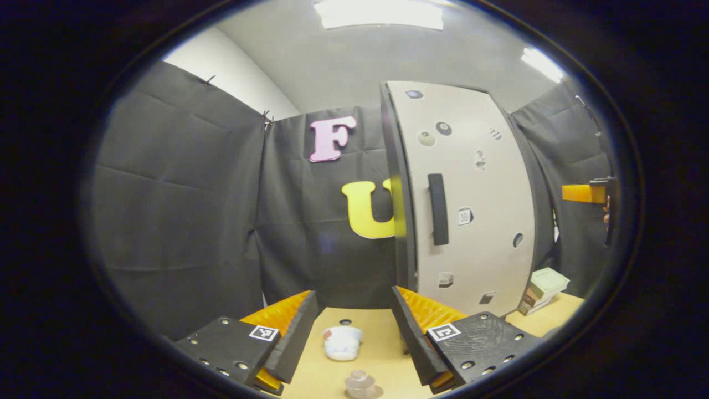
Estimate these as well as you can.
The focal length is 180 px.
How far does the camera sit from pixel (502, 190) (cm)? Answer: 31.0 centimetres, roughly.
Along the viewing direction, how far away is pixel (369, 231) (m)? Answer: It's 0.824 metres away.
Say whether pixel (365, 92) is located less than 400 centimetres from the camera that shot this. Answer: Yes.
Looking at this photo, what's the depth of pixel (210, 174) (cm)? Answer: 66.1 centimetres, roughly.
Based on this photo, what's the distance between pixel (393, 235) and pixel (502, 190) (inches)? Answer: Roughly 22.0 inches.
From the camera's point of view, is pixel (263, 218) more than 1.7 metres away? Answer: No.
